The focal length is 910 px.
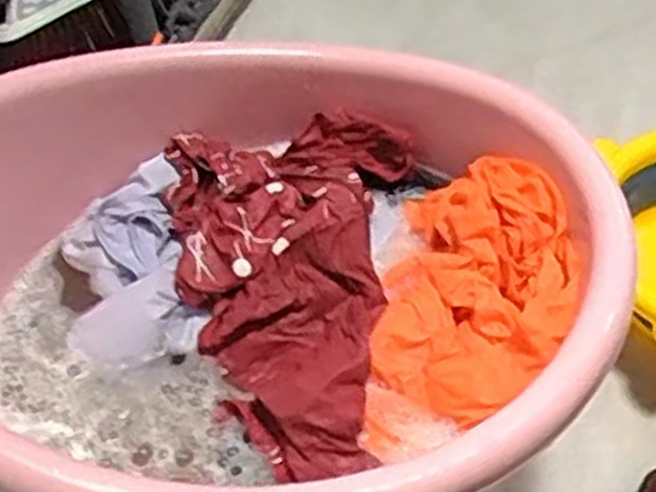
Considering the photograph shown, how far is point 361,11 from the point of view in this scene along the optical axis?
1.255 metres

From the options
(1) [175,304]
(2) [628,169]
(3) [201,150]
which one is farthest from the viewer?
(2) [628,169]

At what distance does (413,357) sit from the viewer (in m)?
0.675

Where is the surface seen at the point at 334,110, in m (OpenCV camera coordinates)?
(0.006, -0.122, 0.821)

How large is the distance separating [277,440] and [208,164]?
0.251 meters

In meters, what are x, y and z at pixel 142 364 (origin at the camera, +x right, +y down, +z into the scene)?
(-0.139, 0.089, 0.683)

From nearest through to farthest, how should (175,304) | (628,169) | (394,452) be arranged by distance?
(394,452)
(175,304)
(628,169)

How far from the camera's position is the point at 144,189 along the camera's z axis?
76.4cm

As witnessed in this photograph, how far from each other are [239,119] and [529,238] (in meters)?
0.270

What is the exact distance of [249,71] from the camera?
76.9 cm

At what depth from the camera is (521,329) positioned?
63.6 centimetres

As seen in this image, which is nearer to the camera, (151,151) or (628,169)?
(151,151)

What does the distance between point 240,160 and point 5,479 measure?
32.9 centimetres

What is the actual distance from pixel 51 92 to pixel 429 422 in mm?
371

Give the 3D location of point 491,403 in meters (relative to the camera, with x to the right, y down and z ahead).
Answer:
(0.111, 0.107, 0.620)

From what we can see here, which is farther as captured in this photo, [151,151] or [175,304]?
[151,151]

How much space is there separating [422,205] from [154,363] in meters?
0.255

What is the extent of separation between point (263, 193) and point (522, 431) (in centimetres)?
27.5

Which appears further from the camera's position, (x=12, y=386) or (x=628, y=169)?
(x=628, y=169)

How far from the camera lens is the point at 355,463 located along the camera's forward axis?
24.56 inches

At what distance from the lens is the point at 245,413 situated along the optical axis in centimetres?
65.2

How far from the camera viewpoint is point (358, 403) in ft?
2.075

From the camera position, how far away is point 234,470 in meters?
0.632
